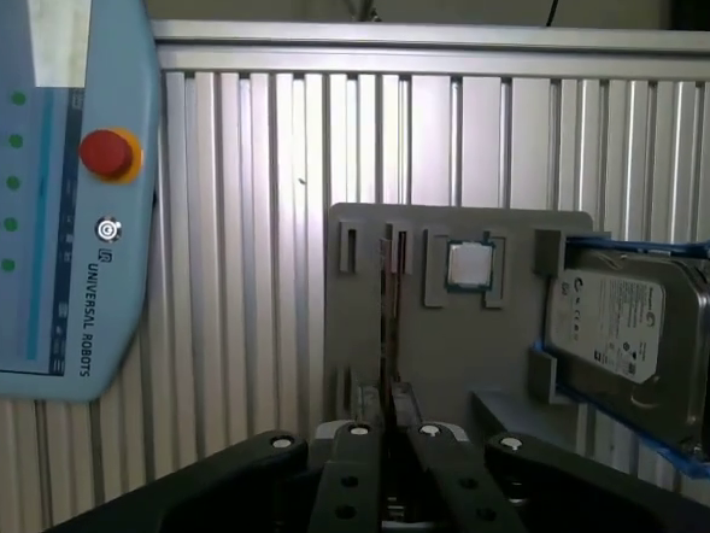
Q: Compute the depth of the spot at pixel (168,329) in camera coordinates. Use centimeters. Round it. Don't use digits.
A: Thirty-six centimetres.
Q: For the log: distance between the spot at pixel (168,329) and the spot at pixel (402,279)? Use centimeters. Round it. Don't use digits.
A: Eighteen centimetres.
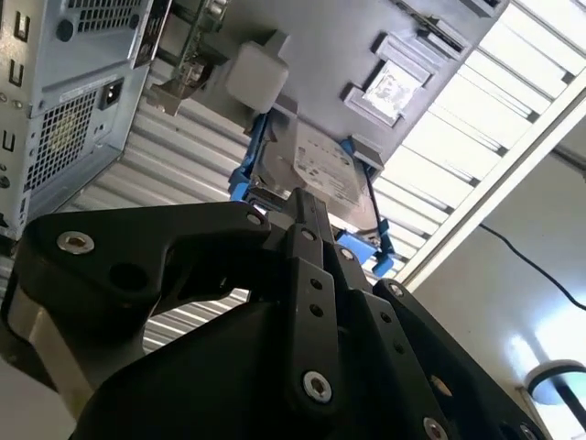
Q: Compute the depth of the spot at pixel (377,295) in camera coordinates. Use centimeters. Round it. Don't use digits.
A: Eleven centimetres.
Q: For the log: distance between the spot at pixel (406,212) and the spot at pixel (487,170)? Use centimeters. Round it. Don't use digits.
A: Nine centimetres.
